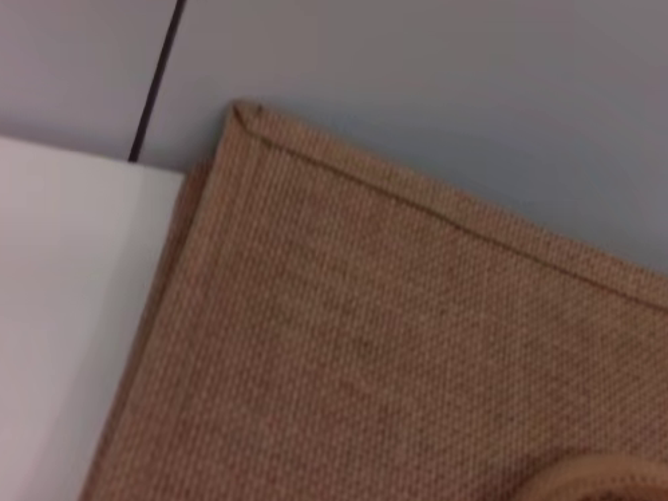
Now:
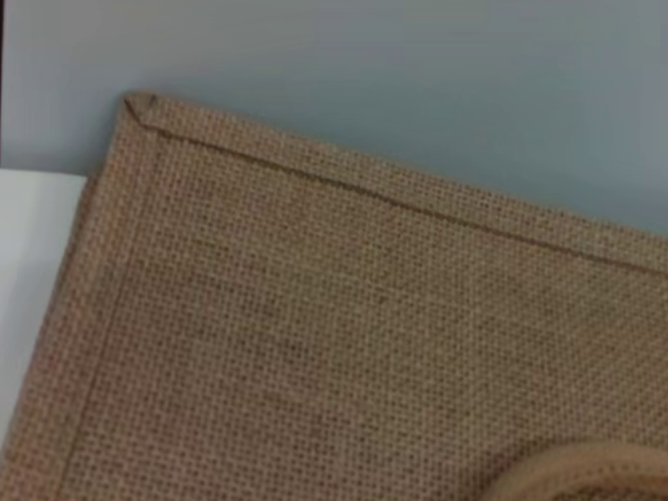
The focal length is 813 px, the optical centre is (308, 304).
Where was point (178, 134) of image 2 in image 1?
[278, 143]
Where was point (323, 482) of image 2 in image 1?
[387, 464]
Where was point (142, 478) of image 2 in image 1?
[238, 441]
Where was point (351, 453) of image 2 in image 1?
[412, 441]
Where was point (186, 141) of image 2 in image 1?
[284, 150]
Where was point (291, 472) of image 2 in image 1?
[361, 451]
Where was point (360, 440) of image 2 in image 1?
[420, 431]
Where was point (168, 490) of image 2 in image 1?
[258, 454]
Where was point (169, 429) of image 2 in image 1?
[260, 402]
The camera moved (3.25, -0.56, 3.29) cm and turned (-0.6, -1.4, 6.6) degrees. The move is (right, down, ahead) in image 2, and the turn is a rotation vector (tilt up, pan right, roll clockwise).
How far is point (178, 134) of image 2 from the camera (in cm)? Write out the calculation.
Same point in image 1: (278, 143)
Lens distortion: small
Without the rotation = (278, 143) rotated by (0.6, 1.4, -6.6) degrees = (279, 138)
Shift in x = 279 − 178 = 101 px
Pixels from centre = 279 − 308 = -29 px
Depth = (focal length × move right − pixels from centre × move ahead) ÷ shift = (813 × 3.25 − (-29) × 3.29) ÷ 101 = (2642.25 − (-95.41)) ÷ 101 = 2737.66 ÷ 101 = 27.1 cm
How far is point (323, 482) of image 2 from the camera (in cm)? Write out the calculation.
Same point in image 1: (387, 464)
Lens distortion: small
Without the rotation = (387, 464) rotated by (0.6, 1.4, -6.6) degrees = (424, 444)
Shift in x = 424 − 323 = 101 px
Pixels from centre = 424 − 308 = 116 px
Depth = (focal length × move right − pixels from centre × move ahead) ÷ shift = (813 × 3.25 − 116 × 3.29) ÷ 101 = (2642.25 − 381.64) ÷ 101 = 2260.61 ÷ 101 = 22.4 cm
